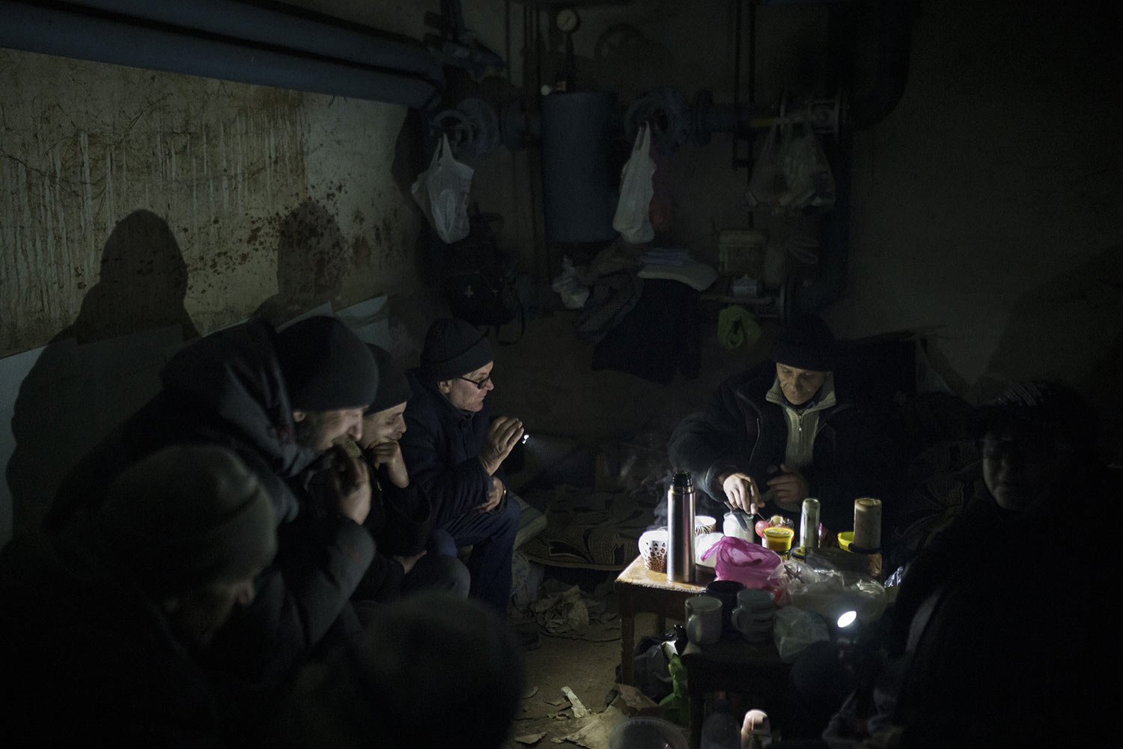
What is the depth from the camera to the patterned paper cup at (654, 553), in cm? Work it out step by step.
Edge pixels: (660, 527), (659, 572)
True size across the line of sight ≈ 17.8 cm
Size in the image = √((660 - 659)² + (572 - 527)²) = 45 px
Focal length ≈ 900 px
Depth = focal length × true size / size in the image = 900 × 17.8 / 45 = 356.0 cm
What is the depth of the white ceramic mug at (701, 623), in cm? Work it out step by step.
Edge pixels: (703, 594), (703, 646)
True size across the line of sight ≈ 17.4 cm
Size in the image = 646 - 594 = 52 px
Depth = focal length × true size / size in the image = 900 × 17.4 / 52 = 301.2 cm
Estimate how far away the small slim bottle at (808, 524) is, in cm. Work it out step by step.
Edge pixels: (810, 497), (808, 548)
True size across the line of sight ≈ 19.9 cm
Size in the image = √((810 - 808)² + (548 - 497)²) = 51 px
Depth = focal length × true size / size in the image = 900 × 19.9 / 51 = 351.2 cm
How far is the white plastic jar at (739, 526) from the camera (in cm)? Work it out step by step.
Edge pixels: (722, 526), (754, 526)
True size across the line of sight ≈ 13.0 cm
Size in the image = 754 - 722 = 32 px
Depth = focal length × true size / size in the image = 900 × 13.0 / 32 = 365.6 cm
